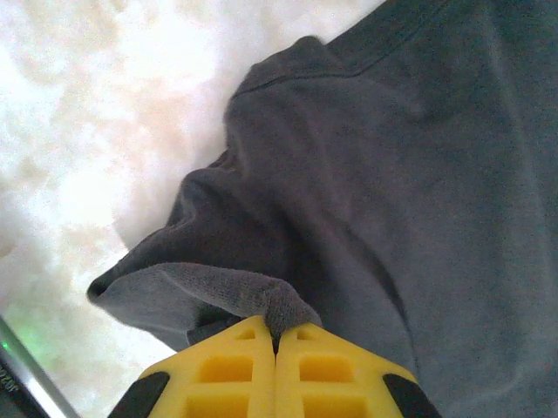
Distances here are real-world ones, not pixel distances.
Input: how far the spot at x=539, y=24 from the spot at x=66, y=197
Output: Best guess: 0.289 meters.
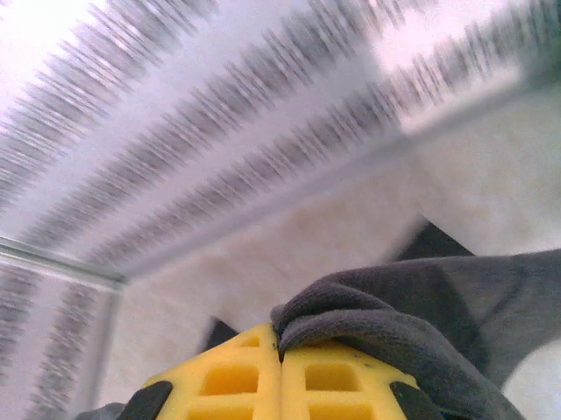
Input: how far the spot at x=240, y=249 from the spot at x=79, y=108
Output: Best guess: 0.335 meters.
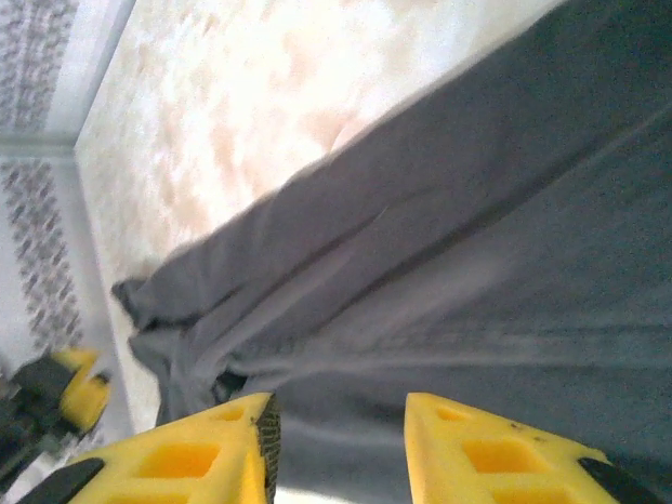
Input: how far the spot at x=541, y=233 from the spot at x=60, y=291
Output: Best guess: 0.771 meters.
